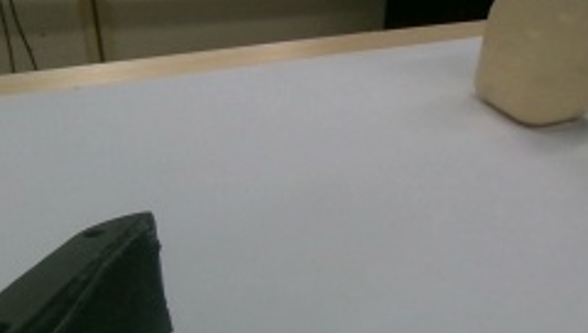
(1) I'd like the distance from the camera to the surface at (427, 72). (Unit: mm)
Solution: ~492 mm
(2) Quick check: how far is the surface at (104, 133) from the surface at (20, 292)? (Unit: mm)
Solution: ~301 mm
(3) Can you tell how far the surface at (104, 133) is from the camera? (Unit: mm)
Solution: ~356 mm
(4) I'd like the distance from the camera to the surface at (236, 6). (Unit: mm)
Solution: ~1614 mm
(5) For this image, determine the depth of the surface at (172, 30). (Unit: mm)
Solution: ~1565 mm
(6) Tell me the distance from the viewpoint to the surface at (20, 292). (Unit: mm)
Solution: ~69 mm
